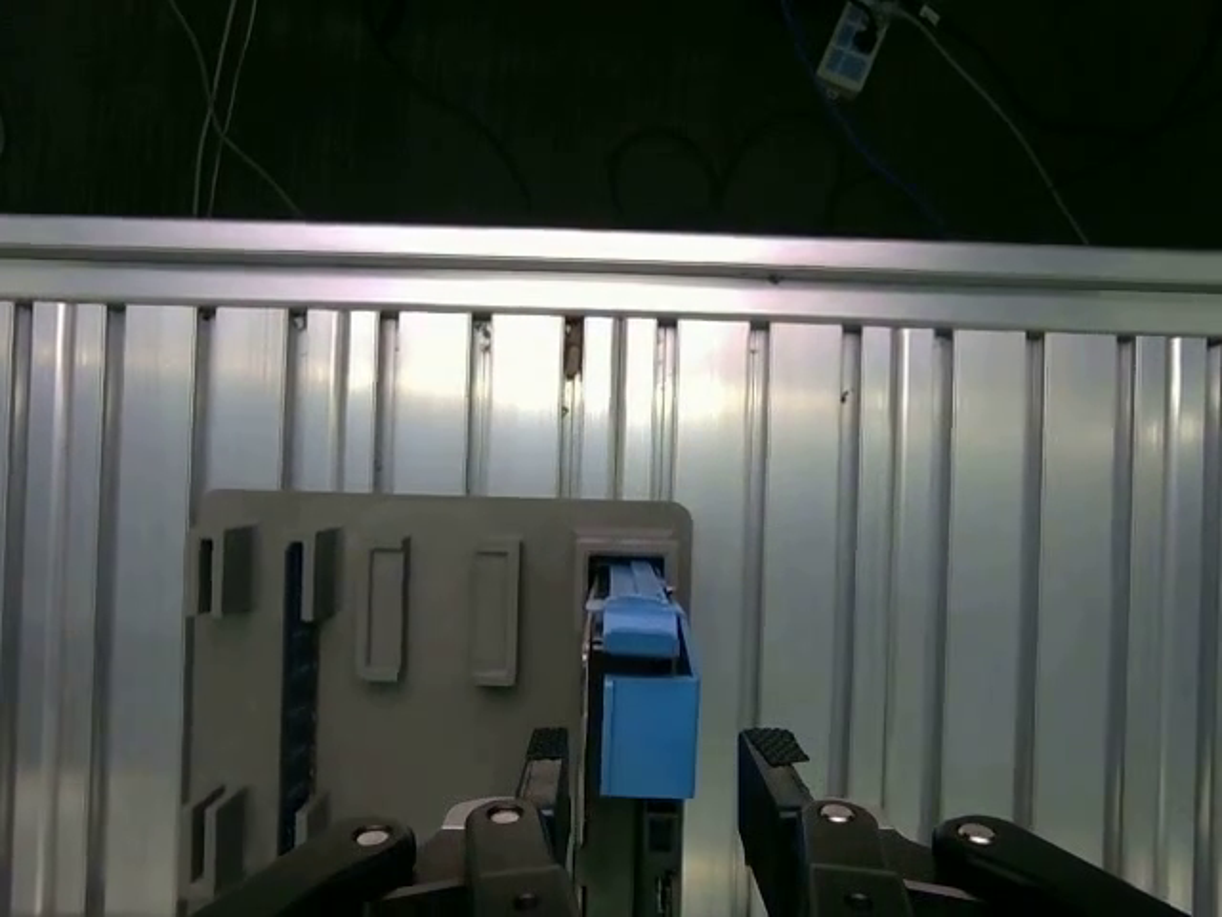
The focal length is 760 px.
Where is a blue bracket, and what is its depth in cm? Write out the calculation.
Location: (652, 702)
Edges: (603, 680), (697, 681)
Apparent span = sqrt((697 - 603)^2 + (681 - 680)^2) = 94 px
Physical span: about 2.0 cm
Distance = focal length * physical span / apparent span = 760 * 2.0 / 94 = 16.2 cm
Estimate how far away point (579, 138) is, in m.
1.158
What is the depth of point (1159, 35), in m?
1.167
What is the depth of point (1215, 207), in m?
1.170
